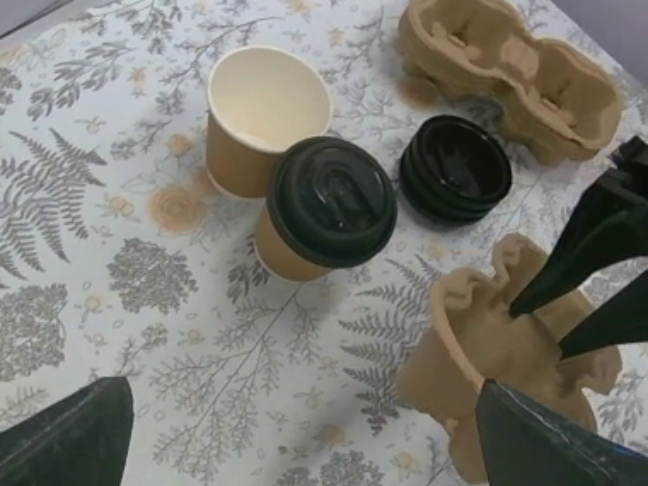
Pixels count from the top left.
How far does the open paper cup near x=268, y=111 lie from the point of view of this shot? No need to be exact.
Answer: 19 inches
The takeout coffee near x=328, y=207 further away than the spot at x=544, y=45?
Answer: no
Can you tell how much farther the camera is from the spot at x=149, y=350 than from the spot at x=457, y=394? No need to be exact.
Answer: 7 inches
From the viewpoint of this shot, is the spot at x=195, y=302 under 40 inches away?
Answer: yes
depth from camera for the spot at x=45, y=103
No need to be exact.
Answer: 20 inches
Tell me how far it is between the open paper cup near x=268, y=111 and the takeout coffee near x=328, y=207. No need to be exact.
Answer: 4 inches
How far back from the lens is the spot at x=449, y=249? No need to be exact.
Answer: 23 inches
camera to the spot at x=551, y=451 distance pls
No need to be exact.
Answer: 4 inches
